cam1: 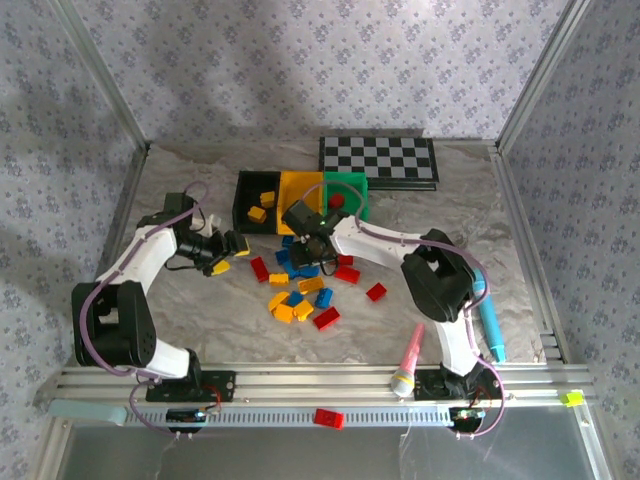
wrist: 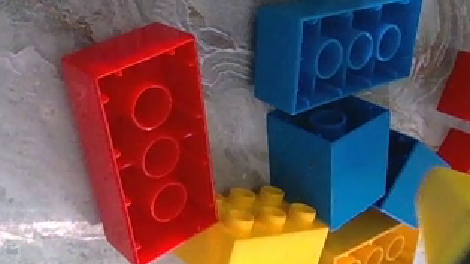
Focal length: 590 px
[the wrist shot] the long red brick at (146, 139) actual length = 0.066m.
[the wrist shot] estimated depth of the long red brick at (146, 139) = 0.163m.
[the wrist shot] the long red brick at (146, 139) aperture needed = 0.036m.
